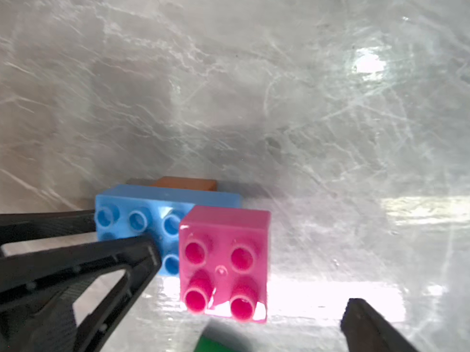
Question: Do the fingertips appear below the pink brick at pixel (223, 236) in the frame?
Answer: yes

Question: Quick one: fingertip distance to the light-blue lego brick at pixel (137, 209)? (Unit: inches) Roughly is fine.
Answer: 2 inches

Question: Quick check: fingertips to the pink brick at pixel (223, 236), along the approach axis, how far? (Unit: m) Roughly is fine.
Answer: 0.02 meters

